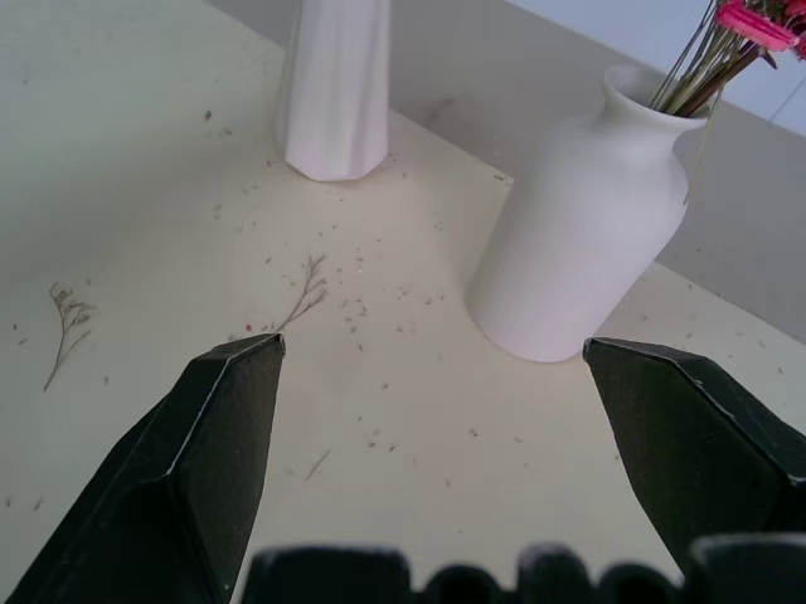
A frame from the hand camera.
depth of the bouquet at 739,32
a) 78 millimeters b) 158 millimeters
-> b)
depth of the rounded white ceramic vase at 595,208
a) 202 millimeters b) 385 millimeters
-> a)
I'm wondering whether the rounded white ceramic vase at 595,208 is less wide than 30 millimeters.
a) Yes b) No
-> b)
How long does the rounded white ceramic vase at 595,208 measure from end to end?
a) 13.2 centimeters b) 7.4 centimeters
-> a)
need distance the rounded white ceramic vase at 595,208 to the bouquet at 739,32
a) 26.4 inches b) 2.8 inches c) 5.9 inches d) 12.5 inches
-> b)
